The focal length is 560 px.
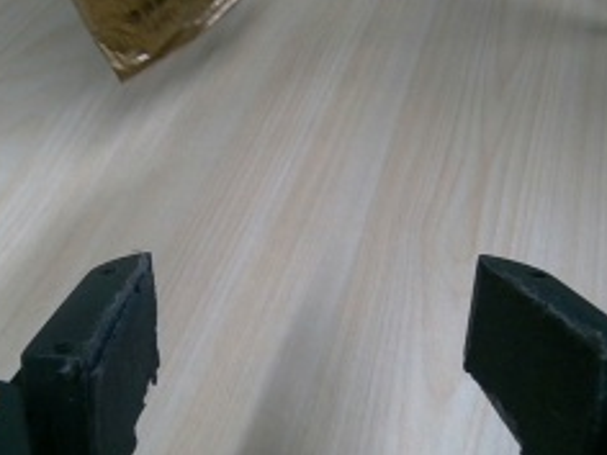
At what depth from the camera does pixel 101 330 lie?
2.92 inches

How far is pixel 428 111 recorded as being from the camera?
9.50 inches

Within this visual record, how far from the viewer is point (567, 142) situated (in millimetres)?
244

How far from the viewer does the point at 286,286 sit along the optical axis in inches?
7.05

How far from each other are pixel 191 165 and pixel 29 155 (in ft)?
0.186

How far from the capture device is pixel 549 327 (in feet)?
0.269

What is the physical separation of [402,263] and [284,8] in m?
0.143

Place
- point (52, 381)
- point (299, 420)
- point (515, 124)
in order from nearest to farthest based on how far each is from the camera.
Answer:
point (52, 381) < point (299, 420) < point (515, 124)

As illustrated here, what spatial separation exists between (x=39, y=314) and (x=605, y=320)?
5.66 inches

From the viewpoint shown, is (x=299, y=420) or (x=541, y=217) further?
(x=541, y=217)

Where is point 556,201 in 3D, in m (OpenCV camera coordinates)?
(0.097, -0.009, 0.222)

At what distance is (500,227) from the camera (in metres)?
0.210

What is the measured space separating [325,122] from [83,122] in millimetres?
93

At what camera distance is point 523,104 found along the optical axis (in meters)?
0.255

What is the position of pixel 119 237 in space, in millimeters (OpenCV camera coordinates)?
(-60, 3, 179)

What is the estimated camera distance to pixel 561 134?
0.810 feet

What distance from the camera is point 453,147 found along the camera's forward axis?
23.0 cm

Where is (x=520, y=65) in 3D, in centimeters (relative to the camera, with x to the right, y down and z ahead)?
(10.1, -7.5, 27.2)

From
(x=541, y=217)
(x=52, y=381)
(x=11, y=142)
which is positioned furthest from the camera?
(x=541, y=217)

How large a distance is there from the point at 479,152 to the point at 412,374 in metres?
0.104

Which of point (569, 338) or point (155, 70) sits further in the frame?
point (155, 70)

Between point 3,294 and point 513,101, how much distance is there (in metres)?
0.217
